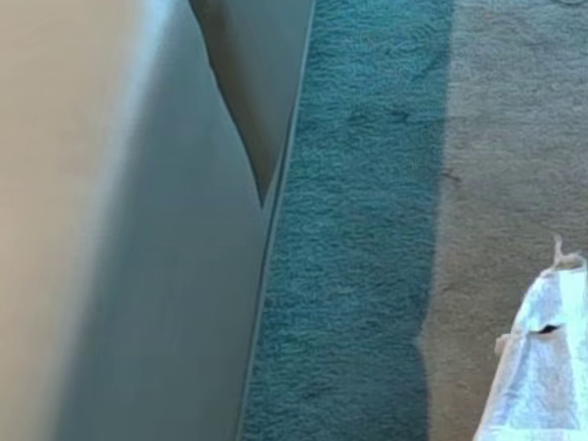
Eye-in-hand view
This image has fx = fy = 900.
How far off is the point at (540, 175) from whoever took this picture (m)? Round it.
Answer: 0.96 m.
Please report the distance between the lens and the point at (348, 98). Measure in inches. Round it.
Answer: 43 in.
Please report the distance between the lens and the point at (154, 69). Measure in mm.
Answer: 524 mm.
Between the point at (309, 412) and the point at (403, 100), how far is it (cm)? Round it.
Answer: 41 cm.
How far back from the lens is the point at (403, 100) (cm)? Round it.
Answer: 107 cm.
